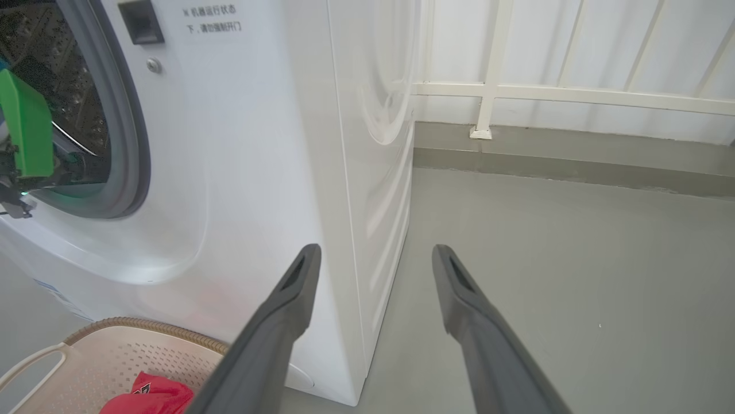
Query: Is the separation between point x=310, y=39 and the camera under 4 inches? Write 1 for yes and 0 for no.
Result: 0
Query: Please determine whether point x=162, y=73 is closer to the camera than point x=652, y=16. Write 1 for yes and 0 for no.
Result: 1
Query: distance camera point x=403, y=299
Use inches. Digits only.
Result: 22.7
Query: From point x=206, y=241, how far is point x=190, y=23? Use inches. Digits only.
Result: 6.2
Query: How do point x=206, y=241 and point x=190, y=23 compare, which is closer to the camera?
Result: point x=190, y=23
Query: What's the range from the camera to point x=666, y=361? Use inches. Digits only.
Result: 17.6
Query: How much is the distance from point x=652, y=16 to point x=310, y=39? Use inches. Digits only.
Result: 48.1
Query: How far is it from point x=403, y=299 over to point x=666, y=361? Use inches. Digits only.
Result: 18.1
